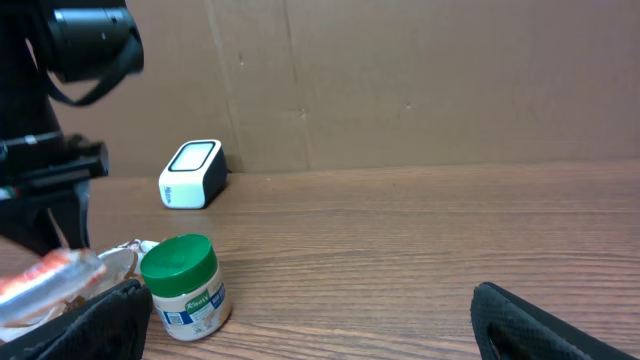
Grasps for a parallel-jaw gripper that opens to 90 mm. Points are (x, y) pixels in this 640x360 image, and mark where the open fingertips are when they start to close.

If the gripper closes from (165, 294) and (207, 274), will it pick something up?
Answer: No

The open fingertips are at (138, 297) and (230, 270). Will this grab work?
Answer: Yes

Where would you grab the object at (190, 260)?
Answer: [[138, 299], [227, 260]]

